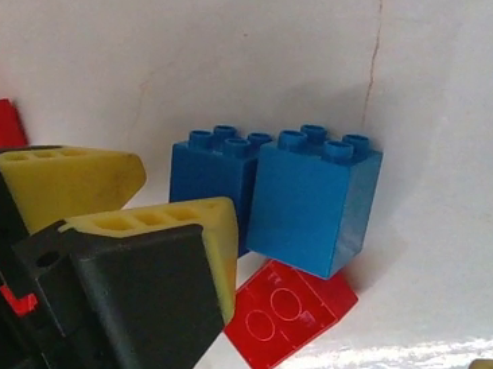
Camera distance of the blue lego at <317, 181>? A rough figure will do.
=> About 17 cm
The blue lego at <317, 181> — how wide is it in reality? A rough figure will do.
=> About 4 cm
